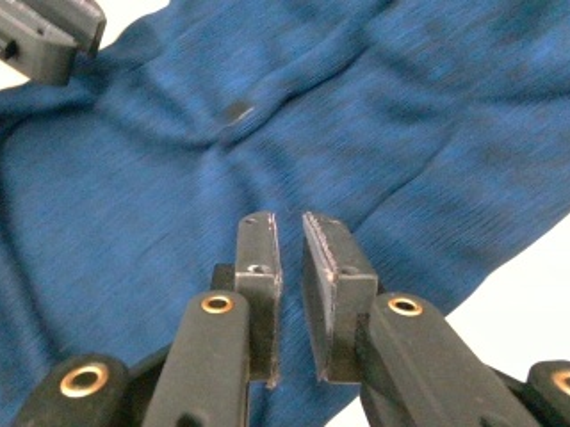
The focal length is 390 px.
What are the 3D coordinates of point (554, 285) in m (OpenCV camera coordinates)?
(0.083, 0.022, 0.127)

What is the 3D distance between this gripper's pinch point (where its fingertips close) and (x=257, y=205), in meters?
0.046

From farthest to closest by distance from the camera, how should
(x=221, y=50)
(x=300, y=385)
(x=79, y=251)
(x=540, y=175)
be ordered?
(x=221, y=50)
(x=79, y=251)
(x=540, y=175)
(x=300, y=385)

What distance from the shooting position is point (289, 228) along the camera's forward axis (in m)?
0.144

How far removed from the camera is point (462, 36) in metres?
0.158

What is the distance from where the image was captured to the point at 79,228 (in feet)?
0.568

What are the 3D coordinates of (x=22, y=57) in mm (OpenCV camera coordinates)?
(-98, -58, 135)

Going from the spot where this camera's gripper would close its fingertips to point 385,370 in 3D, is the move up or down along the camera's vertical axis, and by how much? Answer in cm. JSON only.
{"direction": "down", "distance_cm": 1.8}

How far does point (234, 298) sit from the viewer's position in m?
0.069

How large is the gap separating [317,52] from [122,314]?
0.459ft

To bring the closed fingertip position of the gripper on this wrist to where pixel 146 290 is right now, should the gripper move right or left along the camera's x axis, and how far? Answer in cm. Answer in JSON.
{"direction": "left", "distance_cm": 5.5}

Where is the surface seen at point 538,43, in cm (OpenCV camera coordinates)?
(9.3, -6.3, 15.1)

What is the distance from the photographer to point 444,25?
0.535 feet

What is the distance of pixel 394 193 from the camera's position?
13.5 centimetres

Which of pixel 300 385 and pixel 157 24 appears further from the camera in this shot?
pixel 157 24

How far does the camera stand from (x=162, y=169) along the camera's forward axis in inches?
6.86

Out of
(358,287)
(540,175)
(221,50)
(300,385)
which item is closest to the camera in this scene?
(358,287)

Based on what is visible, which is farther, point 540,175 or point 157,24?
point 157,24

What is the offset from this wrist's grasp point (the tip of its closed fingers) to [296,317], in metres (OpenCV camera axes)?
(0.005, 0.026, 0.011)

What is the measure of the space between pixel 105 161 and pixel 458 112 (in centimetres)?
15.6

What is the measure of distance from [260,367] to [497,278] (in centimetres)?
9.3

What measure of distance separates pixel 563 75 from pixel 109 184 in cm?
18.8

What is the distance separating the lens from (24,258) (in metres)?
0.173

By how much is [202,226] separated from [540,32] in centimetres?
14.9

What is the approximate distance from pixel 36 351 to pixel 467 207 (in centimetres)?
17.0

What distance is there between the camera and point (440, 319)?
67 millimetres

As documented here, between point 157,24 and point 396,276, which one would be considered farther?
point 157,24
